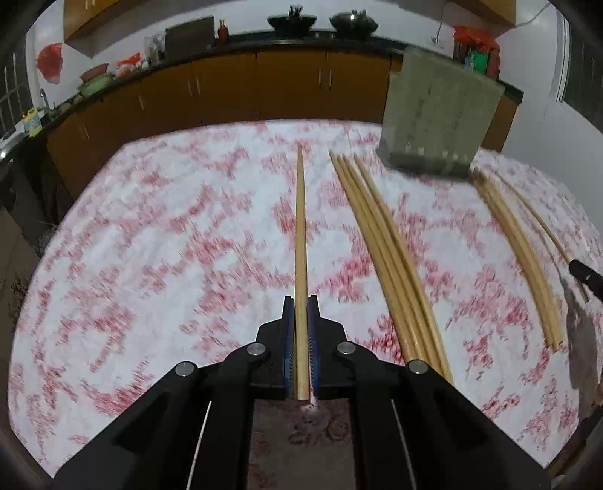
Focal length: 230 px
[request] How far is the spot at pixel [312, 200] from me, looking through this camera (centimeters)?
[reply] 20.7 centimeters.
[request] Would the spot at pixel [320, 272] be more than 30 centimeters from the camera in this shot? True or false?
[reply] False.
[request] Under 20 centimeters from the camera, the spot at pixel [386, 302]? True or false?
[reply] True.
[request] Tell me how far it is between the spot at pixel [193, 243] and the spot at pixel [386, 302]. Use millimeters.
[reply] 151 millimeters.
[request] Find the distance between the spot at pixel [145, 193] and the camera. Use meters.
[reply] 0.218 meters.
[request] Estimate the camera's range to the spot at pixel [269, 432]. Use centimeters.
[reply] 9.2 centimeters.
